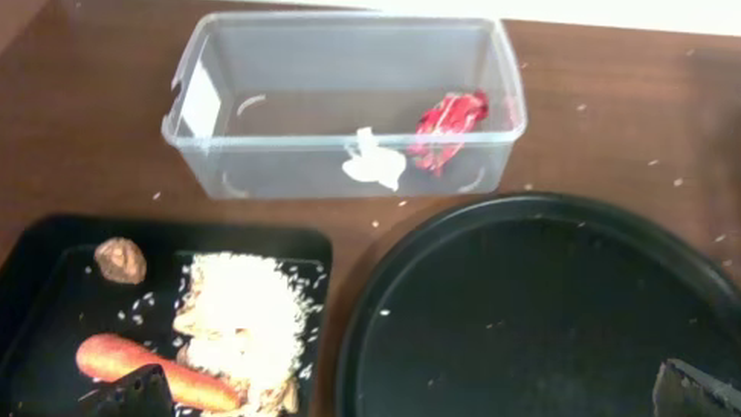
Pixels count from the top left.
fingertip approach distance the carrot @ (112,356):
21.0 cm
left or right from the gripper to the carrot @ (112,356):
left
L/R of the shallow black tray @ (535,298) w.r.t. gripper:
right
the shallow black tray @ (535,298) depth along approach from the jaw tips:
29.0 cm
